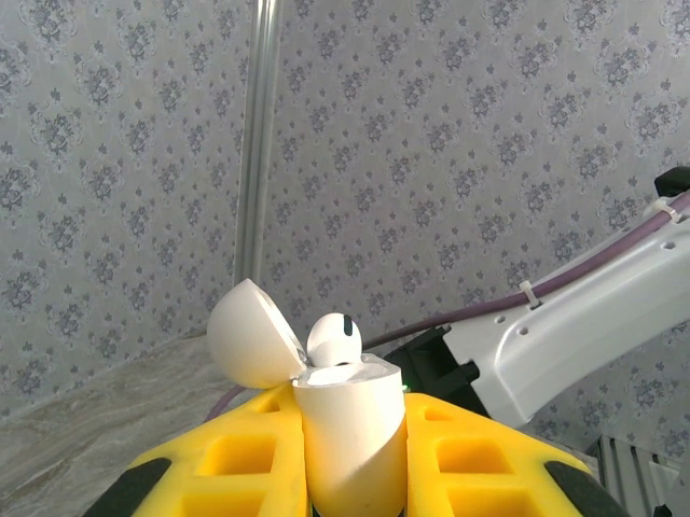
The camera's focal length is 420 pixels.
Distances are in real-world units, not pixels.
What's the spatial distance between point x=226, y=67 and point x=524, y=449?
roughly 81.7 cm
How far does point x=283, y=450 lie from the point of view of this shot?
roughly 6.6 cm
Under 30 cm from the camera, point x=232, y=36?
no
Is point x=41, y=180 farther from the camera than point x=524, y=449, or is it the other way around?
point x=41, y=180
